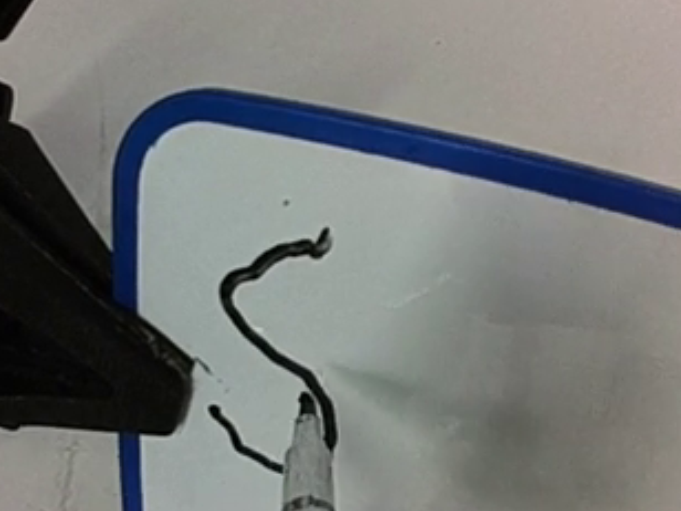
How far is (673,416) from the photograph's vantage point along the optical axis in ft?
0.42

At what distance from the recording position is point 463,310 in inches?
5.36

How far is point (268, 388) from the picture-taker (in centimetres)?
15.7

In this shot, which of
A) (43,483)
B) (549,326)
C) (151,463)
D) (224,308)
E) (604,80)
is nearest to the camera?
(549,326)

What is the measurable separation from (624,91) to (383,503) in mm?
326

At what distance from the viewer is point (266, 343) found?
6.02 inches

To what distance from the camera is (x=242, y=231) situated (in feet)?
0.48

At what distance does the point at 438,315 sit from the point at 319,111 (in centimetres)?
4.2

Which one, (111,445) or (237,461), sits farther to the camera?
(111,445)

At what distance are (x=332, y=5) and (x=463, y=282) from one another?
0.37 metres

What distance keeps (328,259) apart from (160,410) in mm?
53

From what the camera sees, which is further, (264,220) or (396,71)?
(396,71)

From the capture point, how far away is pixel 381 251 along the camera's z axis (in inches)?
5.40

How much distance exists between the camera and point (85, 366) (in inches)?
6.32

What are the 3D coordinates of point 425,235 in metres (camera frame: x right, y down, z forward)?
(0.015, -0.004, 0.133)

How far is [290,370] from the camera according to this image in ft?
0.50

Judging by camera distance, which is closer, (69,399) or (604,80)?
(69,399)

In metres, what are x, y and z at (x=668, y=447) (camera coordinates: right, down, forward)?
(0.062, 0.035, 0.132)

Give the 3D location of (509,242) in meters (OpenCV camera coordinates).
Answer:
(0.029, -0.002, 0.129)

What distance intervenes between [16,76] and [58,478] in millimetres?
274

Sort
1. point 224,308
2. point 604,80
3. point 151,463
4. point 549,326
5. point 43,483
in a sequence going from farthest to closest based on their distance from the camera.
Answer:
point 604,80, point 43,483, point 151,463, point 224,308, point 549,326

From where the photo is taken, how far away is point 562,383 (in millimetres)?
135

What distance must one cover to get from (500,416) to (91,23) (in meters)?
0.43
